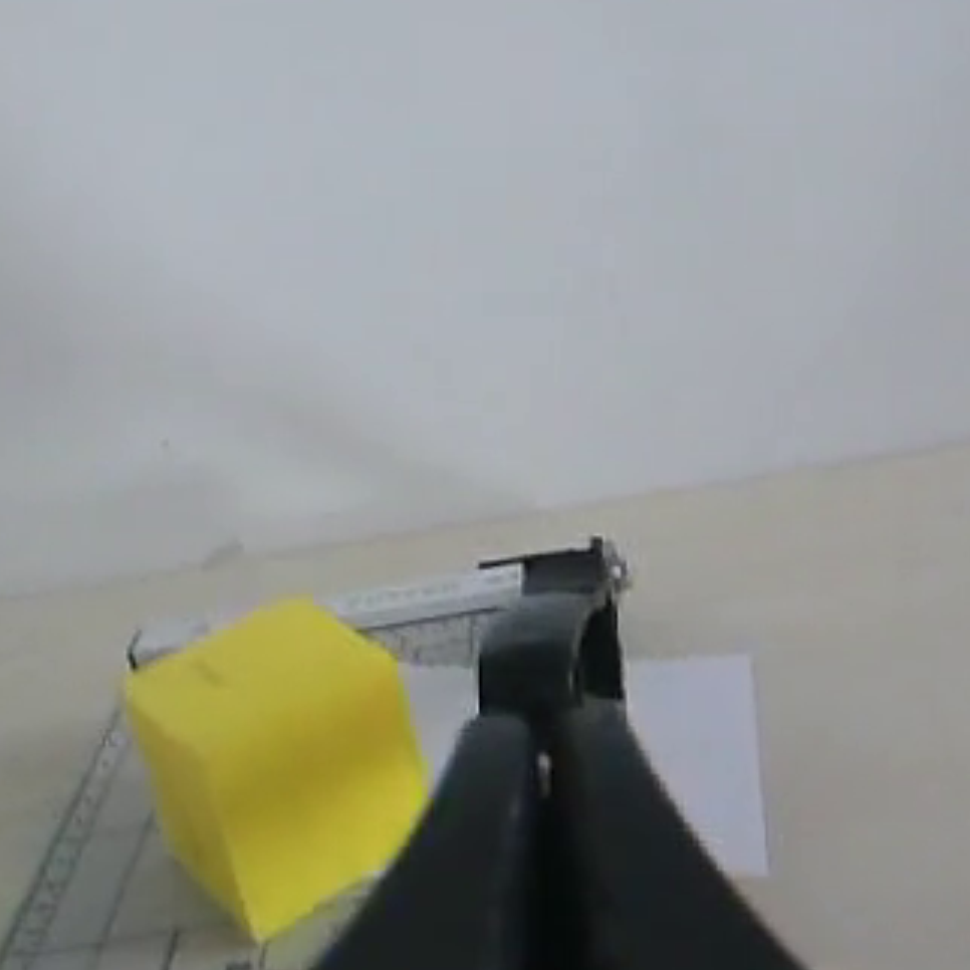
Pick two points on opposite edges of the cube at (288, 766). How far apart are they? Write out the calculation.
Actual size ≈ 8.4 cm
Edges: (220, 630), (348, 886)
Size in the image = √((348 - 220)² + (886 - 630)²) = 286 px
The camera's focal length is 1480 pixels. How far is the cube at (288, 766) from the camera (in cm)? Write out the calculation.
Depth = focal length × actual size / size in the image = 1480 × 8.4 / 286 = 43.5 cm
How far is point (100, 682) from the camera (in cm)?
64.8
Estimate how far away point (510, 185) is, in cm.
64.9
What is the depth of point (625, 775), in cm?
10.3
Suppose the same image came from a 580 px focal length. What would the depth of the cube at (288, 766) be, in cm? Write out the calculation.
Depth = focal length × actual size / size in the image = 580 × 8.4 / 286 = 17.0 cm
